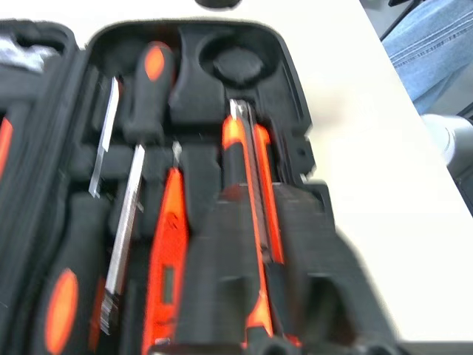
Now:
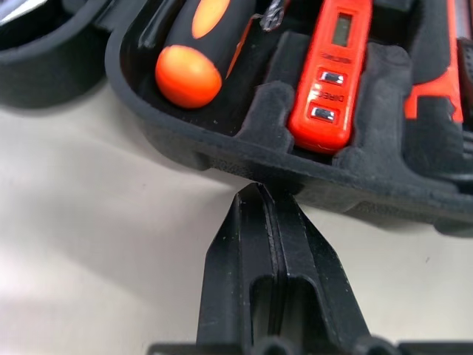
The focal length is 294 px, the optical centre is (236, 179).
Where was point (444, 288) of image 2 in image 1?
out of view
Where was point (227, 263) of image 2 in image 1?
on the gripper
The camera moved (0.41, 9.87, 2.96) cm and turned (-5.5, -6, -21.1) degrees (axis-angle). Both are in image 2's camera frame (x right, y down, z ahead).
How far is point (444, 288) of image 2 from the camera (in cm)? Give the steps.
In image 1: out of view, so can't triangulate
Estimated depth ≈ 9.8 cm
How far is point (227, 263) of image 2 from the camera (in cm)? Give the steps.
In image 1: it moves with the camera, so can't triangulate
Estimated depth ≈ 6.2 cm
